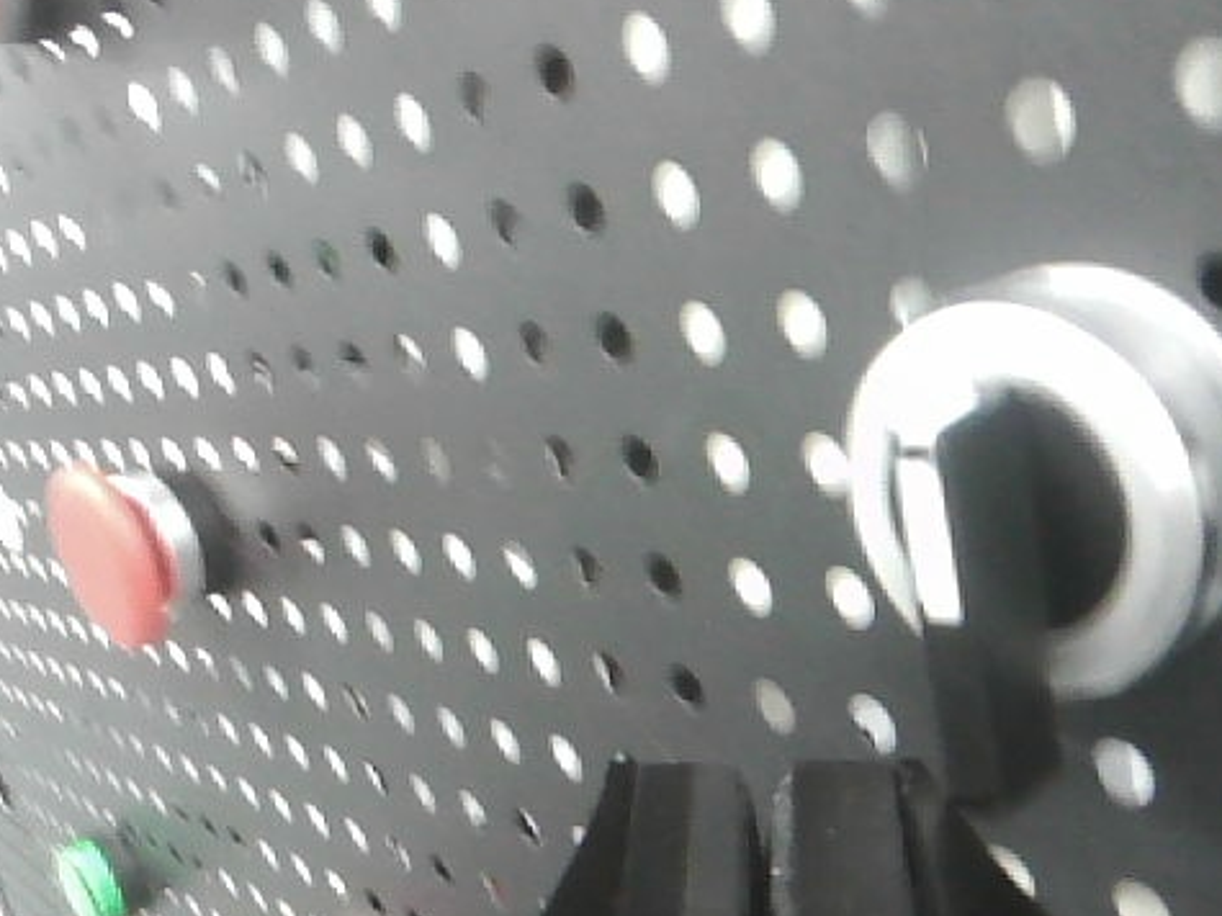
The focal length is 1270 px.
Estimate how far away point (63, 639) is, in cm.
36.8
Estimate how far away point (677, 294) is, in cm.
16.1
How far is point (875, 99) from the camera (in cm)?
13.3
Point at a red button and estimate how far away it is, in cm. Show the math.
Pixel: (122, 569)
Endpoints: (61, 472), (161, 638)
Span in pixels = sqrt((161 - 61)^2 + (638 - 472)^2) = 194 px
Physical span ≈ 4.1 cm
Depth = focal length * physical span / span in pixels = 1270 * 4.1 / 194 = 26.8 cm
